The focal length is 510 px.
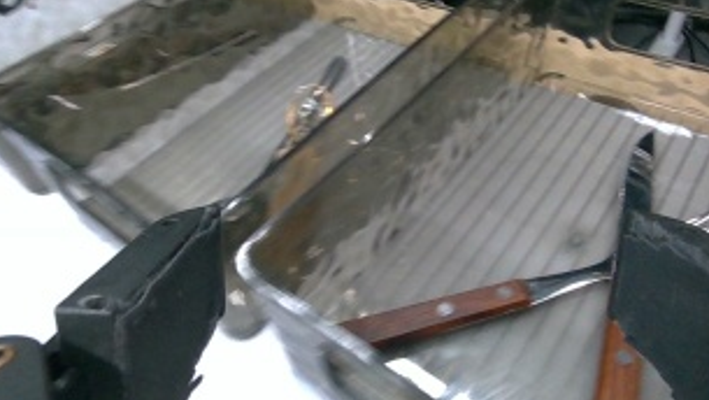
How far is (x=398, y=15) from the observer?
381mm

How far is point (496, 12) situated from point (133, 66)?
0.224m

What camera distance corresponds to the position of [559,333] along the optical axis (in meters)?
0.213

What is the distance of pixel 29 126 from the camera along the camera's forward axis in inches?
11.26

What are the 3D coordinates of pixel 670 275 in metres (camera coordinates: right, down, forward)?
(0.051, 0.012, 0.080)

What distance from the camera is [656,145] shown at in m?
0.279

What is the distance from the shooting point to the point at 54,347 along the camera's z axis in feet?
0.205

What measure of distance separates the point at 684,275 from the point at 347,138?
6.41 inches

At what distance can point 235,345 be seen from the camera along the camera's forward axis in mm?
229

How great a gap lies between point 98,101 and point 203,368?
179 mm

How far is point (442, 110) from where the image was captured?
0.781ft

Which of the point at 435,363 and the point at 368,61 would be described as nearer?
the point at 435,363

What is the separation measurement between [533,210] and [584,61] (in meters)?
0.119

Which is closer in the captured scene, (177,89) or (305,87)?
(177,89)

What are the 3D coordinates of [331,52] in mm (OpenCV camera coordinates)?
(-17, -113, 386)

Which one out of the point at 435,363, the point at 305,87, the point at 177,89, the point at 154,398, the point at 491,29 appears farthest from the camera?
the point at 305,87

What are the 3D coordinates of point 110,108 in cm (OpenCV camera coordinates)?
(-14.9, -5.6, 31.1)

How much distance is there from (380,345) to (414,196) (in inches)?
3.18

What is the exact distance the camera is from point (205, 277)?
0.085 meters

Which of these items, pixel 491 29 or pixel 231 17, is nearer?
pixel 491 29

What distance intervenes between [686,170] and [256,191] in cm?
22.7

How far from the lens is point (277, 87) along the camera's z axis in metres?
0.363

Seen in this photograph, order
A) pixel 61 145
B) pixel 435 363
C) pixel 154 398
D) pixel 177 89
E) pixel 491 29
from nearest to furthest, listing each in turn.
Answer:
1. pixel 154 398
2. pixel 435 363
3. pixel 491 29
4. pixel 61 145
5. pixel 177 89
